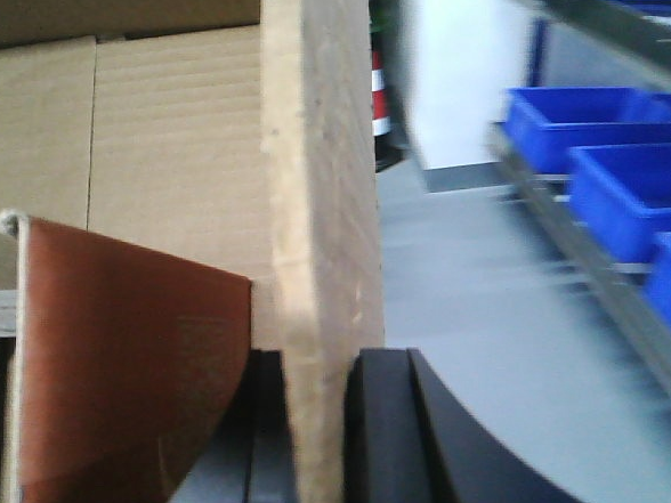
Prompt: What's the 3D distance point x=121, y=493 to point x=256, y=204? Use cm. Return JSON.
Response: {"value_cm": 16.3}

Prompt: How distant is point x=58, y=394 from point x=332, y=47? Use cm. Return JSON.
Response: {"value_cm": 10.2}

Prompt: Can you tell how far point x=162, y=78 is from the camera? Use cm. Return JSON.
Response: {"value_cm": 31.1}

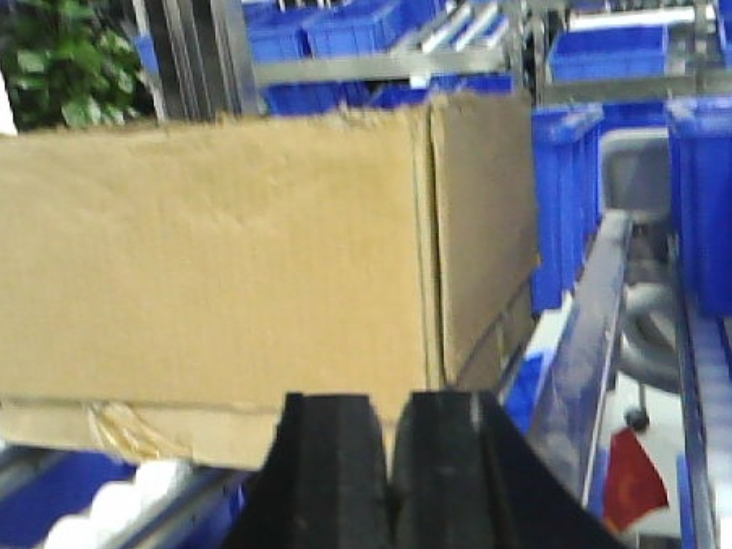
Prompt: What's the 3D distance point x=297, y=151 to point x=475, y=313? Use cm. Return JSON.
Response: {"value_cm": 14.4}

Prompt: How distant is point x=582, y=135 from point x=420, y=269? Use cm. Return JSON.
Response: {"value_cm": 44.9}

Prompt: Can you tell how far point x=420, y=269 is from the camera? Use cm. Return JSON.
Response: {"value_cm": 40.1}

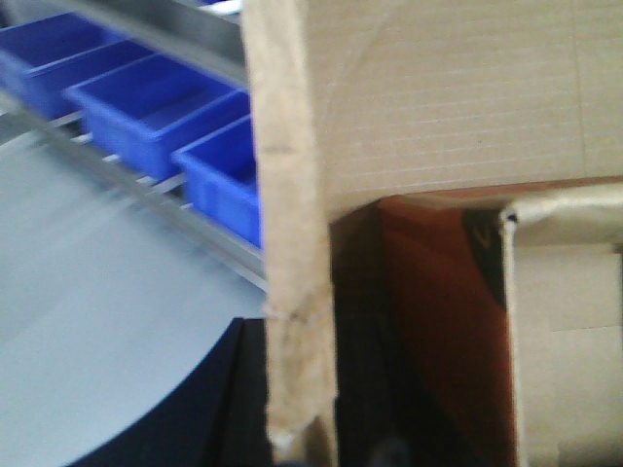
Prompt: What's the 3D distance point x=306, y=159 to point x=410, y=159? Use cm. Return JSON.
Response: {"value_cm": 18.2}

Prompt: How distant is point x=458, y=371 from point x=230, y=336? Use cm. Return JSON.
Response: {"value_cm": 6.9}

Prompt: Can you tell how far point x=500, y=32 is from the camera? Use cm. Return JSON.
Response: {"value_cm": 24.6}

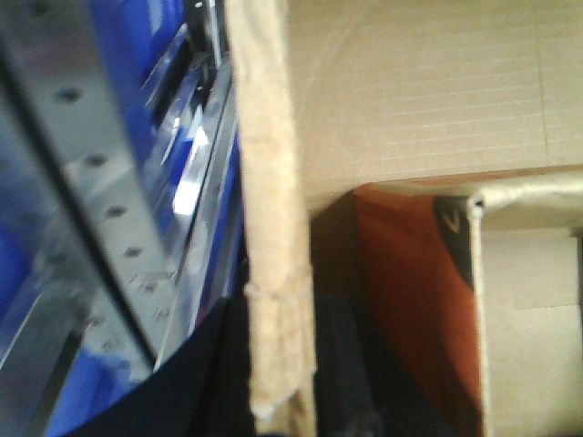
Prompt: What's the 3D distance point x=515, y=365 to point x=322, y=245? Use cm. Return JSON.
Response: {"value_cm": 12.5}

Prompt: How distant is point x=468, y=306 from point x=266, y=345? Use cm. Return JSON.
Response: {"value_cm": 7.3}

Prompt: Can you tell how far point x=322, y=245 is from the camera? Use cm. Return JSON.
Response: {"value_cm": 26.3}

